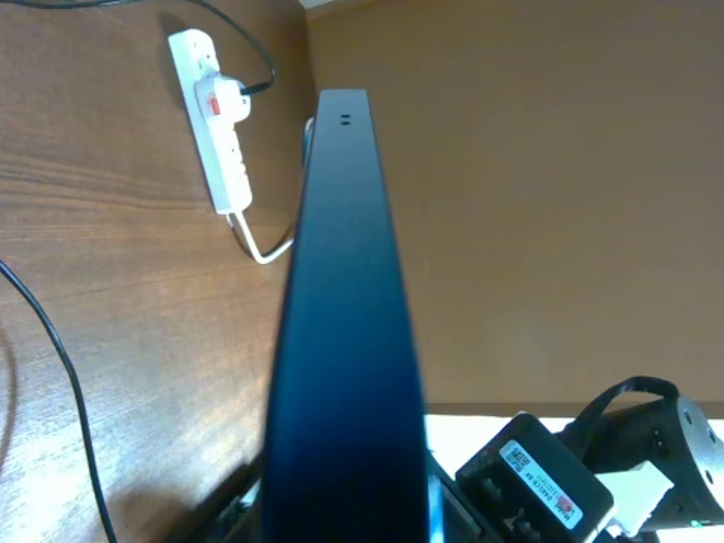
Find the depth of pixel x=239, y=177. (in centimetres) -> 59.4
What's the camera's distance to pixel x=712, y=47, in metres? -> 0.766
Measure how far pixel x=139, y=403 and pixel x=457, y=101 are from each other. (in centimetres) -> 73.0
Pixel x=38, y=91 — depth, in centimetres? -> 36.4
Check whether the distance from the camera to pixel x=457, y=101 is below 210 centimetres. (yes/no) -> yes
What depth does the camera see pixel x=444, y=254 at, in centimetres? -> 92.9
